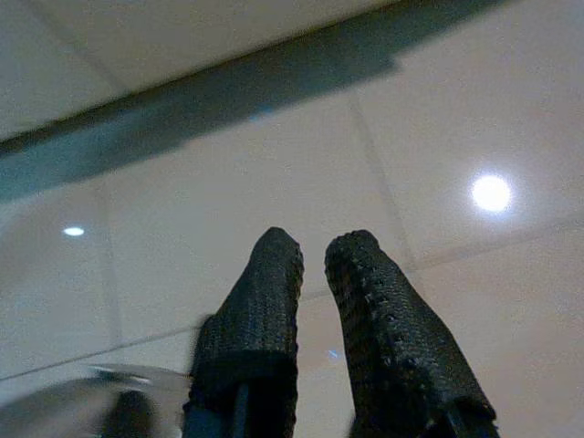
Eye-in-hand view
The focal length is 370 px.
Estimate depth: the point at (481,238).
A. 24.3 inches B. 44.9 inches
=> A
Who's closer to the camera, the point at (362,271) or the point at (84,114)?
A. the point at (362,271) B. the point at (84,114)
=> A
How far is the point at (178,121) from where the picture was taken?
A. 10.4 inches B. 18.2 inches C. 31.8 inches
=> C
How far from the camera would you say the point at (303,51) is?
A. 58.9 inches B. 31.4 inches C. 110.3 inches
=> B
